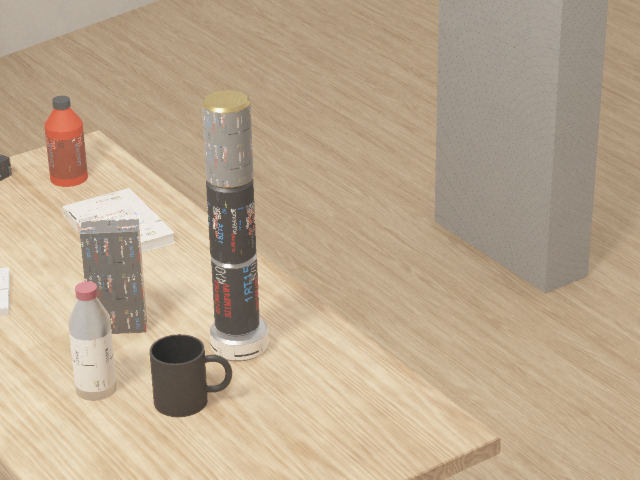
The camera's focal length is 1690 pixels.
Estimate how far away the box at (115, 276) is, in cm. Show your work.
Real size ≈ 8.5 cm
Edge pixels: (84, 279), (142, 274)
Size in pixels = √((142 - 84)² + (279 - 274)²) = 58 px
Depth = focal length · real size / size in pixels = 1690 · 8.5 / 58 = 247.7 cm
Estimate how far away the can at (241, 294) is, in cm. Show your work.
Real size ≈ 6.6 cm
Edge pixels: (213, 296), (258, 293)
Size in pixels = √((258 - 213)² + (296 - 293)²) = 45 px
Depth = focal length · real size / size in pixels = 1690 · 6.6 / 45 = 247.9 cm
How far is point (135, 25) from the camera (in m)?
5.599
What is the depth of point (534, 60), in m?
3.871
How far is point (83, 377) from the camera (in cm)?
235.6
